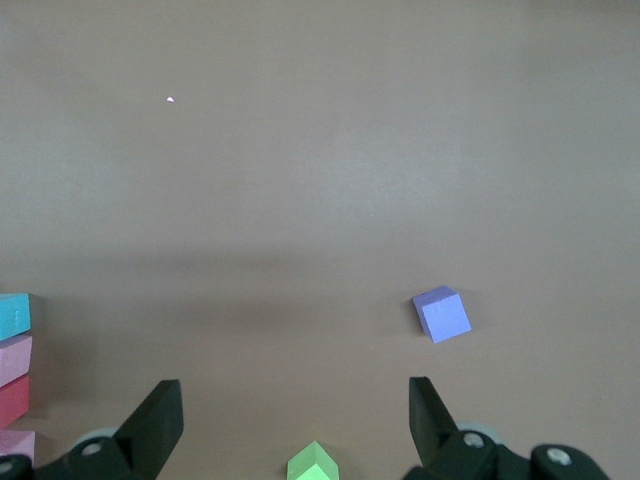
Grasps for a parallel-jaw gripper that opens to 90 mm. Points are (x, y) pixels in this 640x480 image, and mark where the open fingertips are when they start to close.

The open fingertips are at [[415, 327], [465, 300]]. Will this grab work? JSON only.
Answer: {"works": true}

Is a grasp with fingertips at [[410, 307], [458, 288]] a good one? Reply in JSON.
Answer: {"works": true}

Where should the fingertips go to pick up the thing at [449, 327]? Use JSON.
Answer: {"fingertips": [[415, 321], [463, 303]]}

